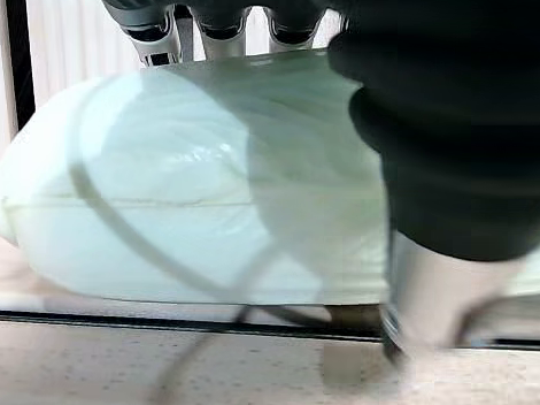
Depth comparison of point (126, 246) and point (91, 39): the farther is point (91, 39).
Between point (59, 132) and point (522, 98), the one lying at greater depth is point (59, 132).
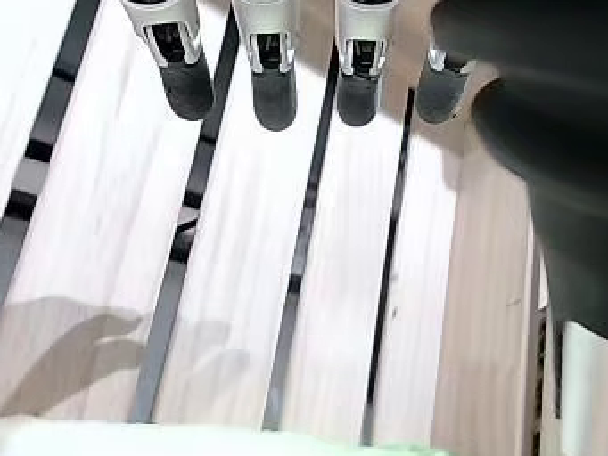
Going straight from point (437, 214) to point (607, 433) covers 37.1 centimeters.
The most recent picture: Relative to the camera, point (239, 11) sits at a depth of 15.2 centimeters.
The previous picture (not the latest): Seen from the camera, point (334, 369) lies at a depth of 10.0 centimeters.
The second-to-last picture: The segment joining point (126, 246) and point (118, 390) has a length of 3.6 centimeters.
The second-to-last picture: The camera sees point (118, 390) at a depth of 8.9 centimeters.
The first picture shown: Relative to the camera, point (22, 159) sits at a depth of 10.1 centimeters.
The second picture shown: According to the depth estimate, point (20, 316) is 26.2 centimeters from the camera.
